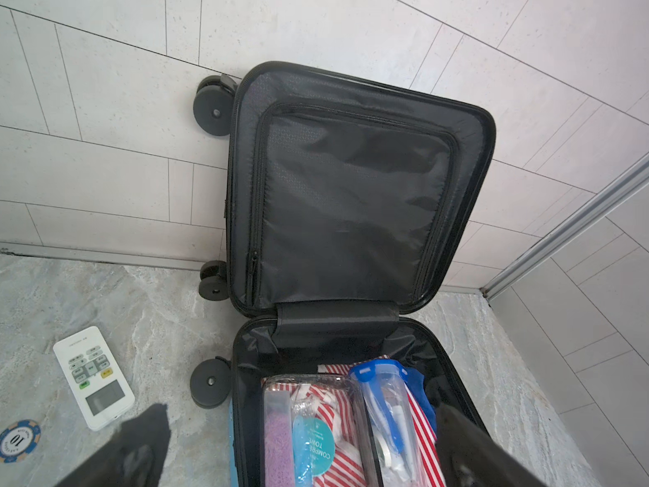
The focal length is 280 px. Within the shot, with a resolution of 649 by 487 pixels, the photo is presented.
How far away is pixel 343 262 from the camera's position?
46.1 centimetres

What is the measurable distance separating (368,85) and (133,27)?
0.276 m

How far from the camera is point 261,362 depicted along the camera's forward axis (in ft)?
1.331

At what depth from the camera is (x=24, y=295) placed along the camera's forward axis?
15.12 inches

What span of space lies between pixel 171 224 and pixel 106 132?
0.547 ft

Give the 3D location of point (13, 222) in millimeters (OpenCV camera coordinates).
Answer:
(-512, -33, 420)

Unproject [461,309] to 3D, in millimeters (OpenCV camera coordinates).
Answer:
(355, 165, 751)

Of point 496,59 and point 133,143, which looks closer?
point 133,143

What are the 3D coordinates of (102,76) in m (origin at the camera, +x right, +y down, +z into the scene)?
(-0.276, -0.193, 0.332)

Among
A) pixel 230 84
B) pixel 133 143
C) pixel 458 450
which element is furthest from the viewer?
pixel 133 143

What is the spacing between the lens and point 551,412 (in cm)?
63.6

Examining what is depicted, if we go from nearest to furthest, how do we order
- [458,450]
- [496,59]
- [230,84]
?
[458,450], [230,84], [496,59]

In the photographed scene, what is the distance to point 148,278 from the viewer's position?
478 mm

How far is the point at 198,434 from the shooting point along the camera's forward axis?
1.181ft

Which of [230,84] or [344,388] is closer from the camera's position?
[230,84]

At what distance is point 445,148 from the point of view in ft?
1.377

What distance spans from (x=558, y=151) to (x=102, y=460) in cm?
74.2

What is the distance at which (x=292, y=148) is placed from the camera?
0.355 metres

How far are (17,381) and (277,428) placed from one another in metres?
0.343

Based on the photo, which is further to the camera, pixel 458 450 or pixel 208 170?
pixel 208 170

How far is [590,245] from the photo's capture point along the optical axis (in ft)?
2.326

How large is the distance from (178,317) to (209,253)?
0.468 feet

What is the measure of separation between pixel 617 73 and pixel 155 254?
0.836 m
